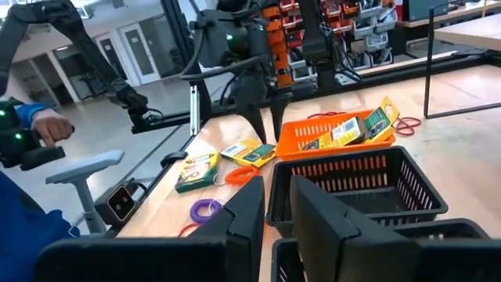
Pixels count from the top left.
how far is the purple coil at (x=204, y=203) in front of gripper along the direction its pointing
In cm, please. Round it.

Estimated 23 cm.

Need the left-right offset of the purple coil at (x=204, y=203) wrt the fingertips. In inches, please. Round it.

About 3 in to the left, I think.

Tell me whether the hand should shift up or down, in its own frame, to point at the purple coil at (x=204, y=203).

Go down.

